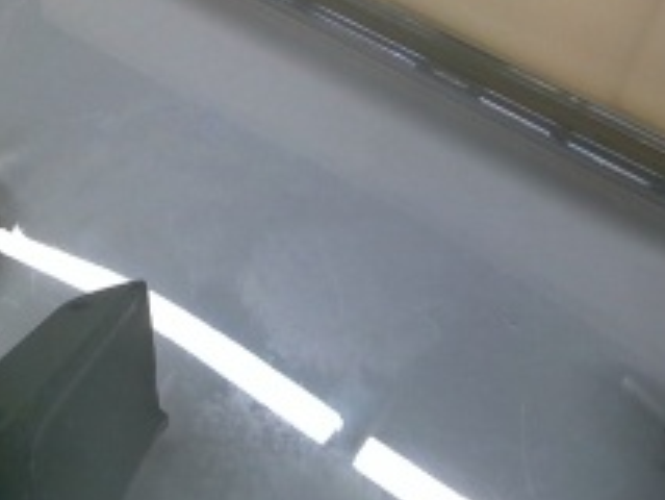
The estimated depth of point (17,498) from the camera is 57 mm.
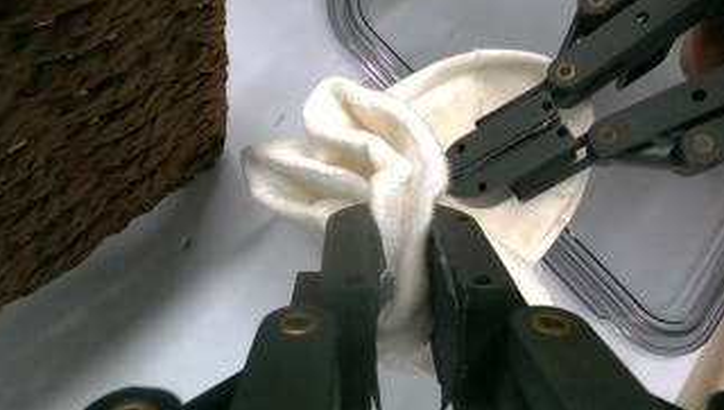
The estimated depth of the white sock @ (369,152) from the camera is 101 mm.
